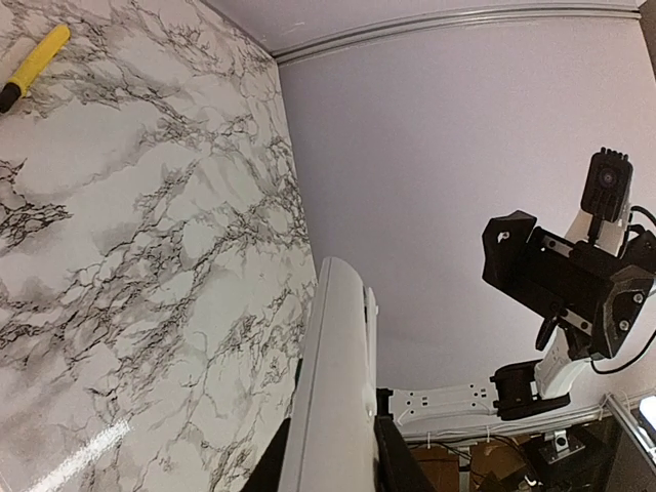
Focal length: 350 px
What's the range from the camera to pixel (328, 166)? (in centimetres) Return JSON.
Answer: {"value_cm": 75.4}
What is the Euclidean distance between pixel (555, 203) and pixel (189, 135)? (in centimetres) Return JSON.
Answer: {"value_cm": 71.3}
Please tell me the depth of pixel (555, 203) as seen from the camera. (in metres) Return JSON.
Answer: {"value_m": 0.648}
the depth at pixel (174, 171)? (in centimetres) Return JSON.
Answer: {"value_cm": 34.8}
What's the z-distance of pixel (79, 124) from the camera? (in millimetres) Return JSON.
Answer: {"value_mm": 222}
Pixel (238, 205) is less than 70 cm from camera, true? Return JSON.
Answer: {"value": true}
